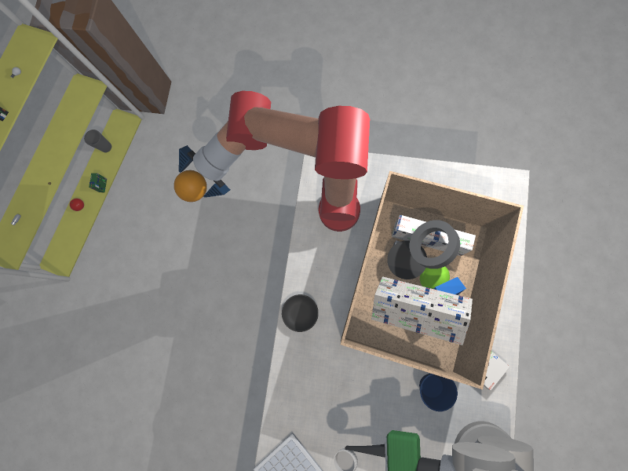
In terms of distance to the camera, between the cap located at (345,460) and the coaster located at (404,261) the larger belongs to the coaster.
In terms of distance to the camera, between point (418,338) and the box located at (422,310) the larger belongs to point (418,338).
In terms of distance to the camera, between point (52,217) and point (407,223) the larger belongs to point (52,217).
